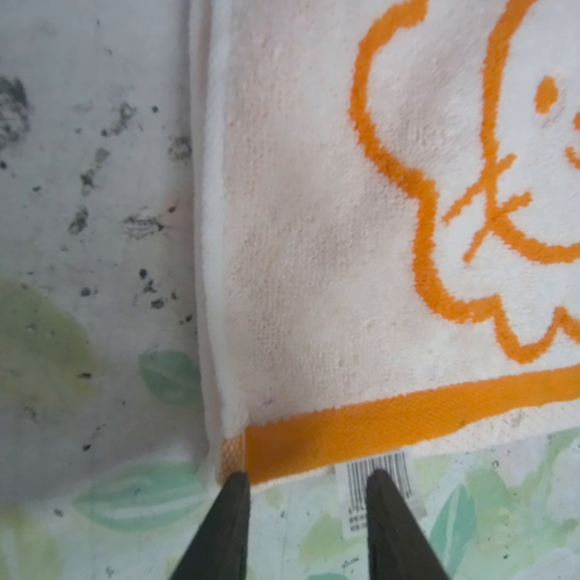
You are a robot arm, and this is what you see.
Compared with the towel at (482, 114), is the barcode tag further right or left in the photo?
left

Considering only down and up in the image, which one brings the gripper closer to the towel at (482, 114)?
up

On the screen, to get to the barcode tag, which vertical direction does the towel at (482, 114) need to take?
down

